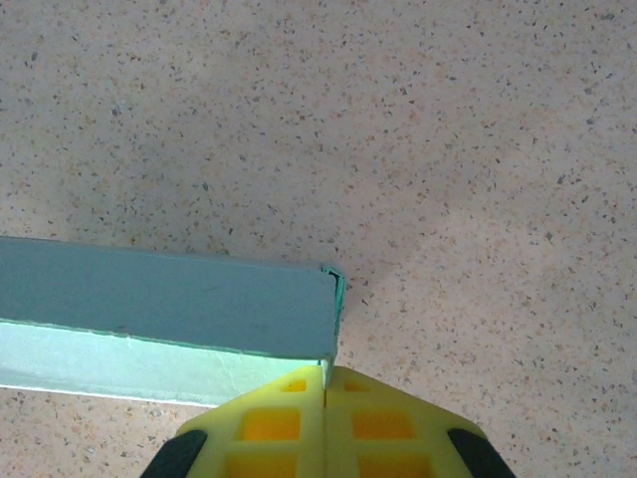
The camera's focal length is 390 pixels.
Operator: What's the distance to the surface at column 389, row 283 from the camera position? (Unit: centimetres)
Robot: 21.0 cm or so.
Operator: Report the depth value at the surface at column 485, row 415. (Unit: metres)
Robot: The surface at column 485, row 415 sits about 0.201 m away.
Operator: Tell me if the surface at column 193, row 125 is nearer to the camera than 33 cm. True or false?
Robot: True
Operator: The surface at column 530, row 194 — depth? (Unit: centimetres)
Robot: I'd say 21.0 cm.
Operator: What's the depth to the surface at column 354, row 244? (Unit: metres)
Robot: Depth: 0.213 m.
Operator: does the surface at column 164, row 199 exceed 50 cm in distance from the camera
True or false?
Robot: False
